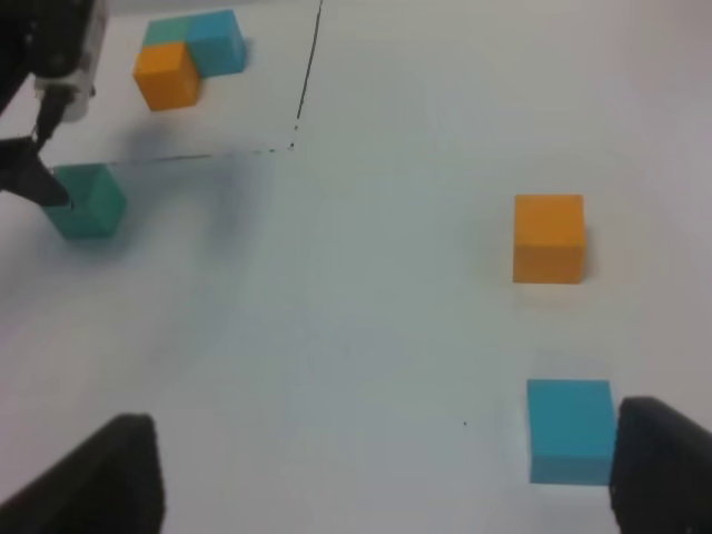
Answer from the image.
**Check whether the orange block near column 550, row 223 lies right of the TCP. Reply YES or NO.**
YES

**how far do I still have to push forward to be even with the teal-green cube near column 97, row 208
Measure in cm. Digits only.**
34.4

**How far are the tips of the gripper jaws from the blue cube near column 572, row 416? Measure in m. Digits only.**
0.225

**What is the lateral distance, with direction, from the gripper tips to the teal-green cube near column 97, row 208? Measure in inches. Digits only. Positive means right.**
-6.6

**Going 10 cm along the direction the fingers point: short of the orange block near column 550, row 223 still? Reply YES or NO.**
YES

